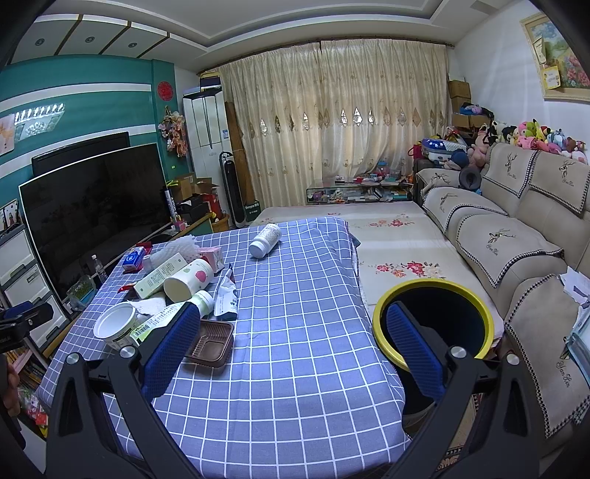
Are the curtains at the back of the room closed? Yes, the cream curtains are drawn closed.
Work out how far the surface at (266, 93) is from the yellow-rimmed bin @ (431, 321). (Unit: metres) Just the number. 2.96
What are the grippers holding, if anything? The grippers are open and aren't holding anything.
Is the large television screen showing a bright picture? No, it's dark.
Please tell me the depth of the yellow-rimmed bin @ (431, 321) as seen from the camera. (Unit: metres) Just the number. 0.39
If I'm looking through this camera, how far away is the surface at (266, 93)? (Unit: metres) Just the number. 2.44
